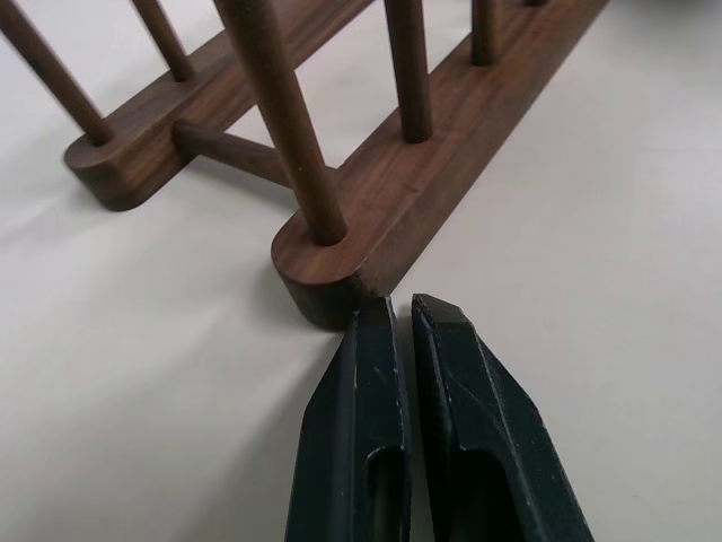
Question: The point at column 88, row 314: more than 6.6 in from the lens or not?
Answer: No.

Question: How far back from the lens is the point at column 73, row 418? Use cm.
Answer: 9.8

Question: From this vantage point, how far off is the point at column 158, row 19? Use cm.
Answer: 14.0

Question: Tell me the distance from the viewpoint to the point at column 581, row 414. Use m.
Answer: 0.081

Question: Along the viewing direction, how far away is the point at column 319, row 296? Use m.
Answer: 0.092

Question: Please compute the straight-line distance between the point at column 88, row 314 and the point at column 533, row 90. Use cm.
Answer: 14.1

